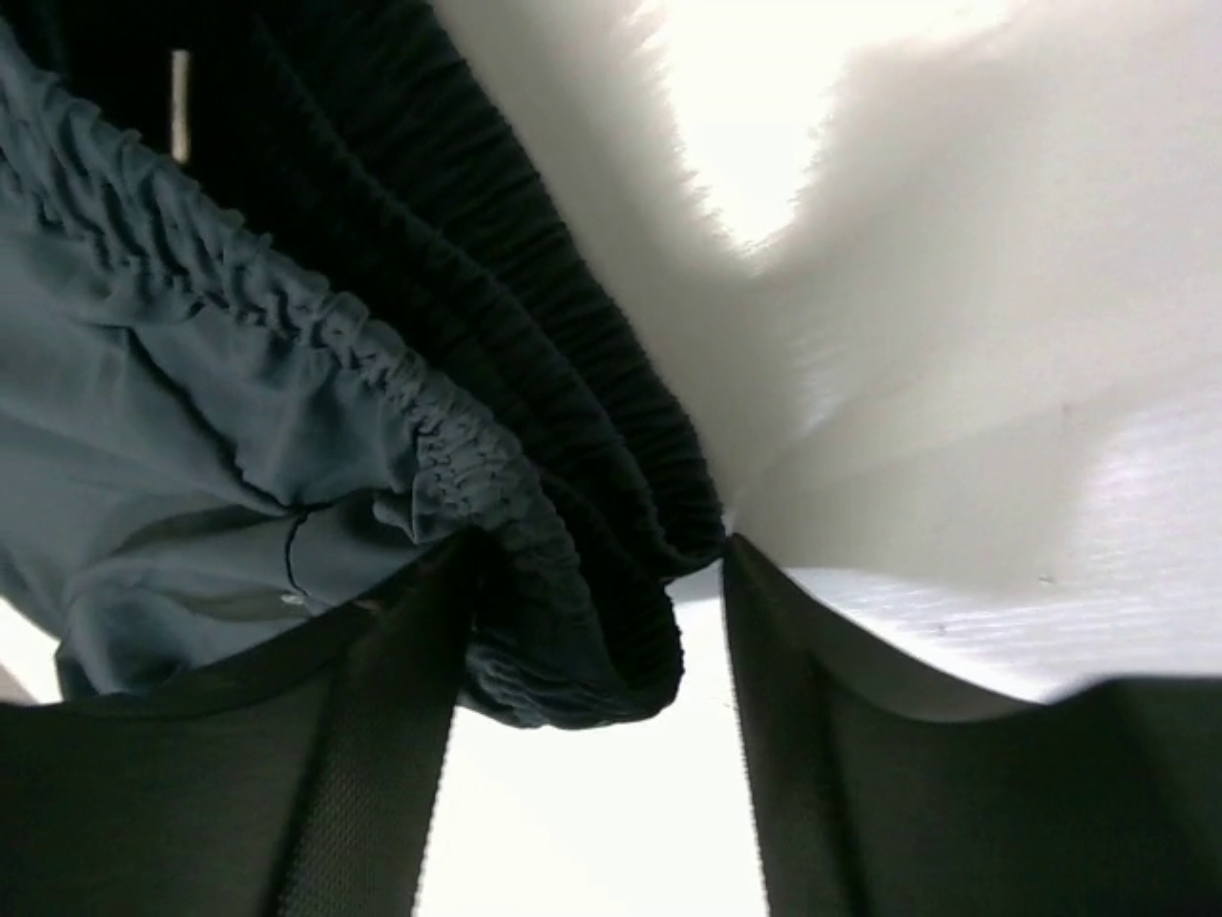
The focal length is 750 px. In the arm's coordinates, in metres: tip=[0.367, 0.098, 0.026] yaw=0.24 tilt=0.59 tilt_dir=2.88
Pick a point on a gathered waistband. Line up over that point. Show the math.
Gathered waistband: at (573, 612)
Where the gripper would land: (598, 547)
Offset right in the picture ≈ 0.006 m (measured parallel to the ground, though from here the point appears left of the landing spot)
Offset up in the picture ≈ 0.000 m
Picture right, in the arm's axes = (cos(yaw), sin(yaw)) = (cos(0.24), sin(0.24)) = (0.971, 0.238)
Picture up, in the arm's axes = (-sin(yaw), cos(yaw)) = (-0.238, 0.971)
Move = offset right × picture right + offset up × picture up = 0.006 × (0.971, 0.238) + 0.000 × (-0.238, 0.971) = (0.006, 0.001) m
New position = tip + move = (0.367, 0.098) + (0.006, 0.001) = (0.373, 0.099) m
Distance to move = √(0.006² + 0.001²) = 0.006 m
Lined up before the move (within 0.02 m)? 0.006 < 0.02, so yes
